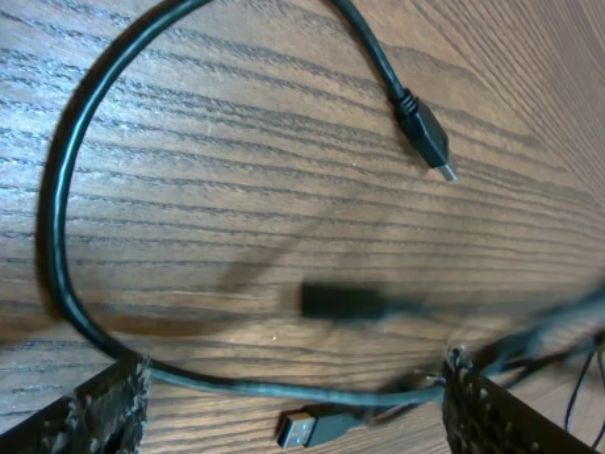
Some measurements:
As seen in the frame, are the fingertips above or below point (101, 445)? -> above
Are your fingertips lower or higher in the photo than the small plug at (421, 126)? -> lower
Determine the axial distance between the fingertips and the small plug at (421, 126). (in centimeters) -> approximately 10.3 cm
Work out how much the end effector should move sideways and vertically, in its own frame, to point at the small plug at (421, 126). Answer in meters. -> 0.050 m to the right, 0.034 m up
